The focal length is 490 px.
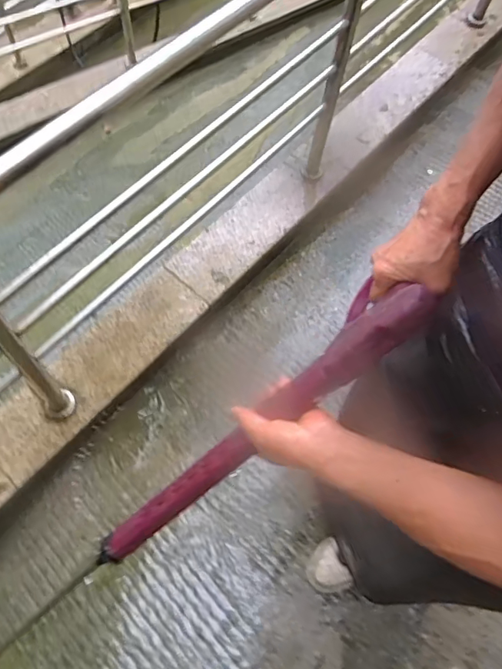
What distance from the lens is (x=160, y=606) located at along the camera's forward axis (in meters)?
1.113

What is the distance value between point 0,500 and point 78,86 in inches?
69.08

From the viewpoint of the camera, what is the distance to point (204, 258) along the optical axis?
1305 millimetres

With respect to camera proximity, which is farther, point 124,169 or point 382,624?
point 124,169

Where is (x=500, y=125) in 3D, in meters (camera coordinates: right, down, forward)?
(0.220, -0.184, 0.424)

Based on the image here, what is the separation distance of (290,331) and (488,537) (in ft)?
3.241

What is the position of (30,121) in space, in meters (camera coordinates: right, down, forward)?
(-0.933, -0.904, 2.021)

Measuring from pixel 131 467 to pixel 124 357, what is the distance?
0.267 m

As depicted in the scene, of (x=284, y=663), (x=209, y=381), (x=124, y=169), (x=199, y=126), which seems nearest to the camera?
(x=284, y=663)

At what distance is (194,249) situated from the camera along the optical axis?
1312 mm

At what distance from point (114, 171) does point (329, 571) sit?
1.755 m

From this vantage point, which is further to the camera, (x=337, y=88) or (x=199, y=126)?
(x=199, y=126)

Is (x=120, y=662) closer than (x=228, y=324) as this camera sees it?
Yes

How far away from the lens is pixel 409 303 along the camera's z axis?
1.515 ft

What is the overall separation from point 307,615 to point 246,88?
242.9cm

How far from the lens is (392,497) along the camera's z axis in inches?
17.12

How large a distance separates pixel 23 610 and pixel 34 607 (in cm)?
2.3

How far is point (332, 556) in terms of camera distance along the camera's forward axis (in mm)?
1092

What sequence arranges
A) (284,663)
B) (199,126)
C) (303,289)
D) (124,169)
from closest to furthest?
(284,663), (303,289), (124,169), (199,126)

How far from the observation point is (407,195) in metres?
1.540

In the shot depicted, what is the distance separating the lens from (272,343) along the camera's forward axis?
1.330m

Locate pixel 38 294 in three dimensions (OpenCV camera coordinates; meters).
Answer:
(-0.365, -0.070, 0.843)

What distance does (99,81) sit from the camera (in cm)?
219.2
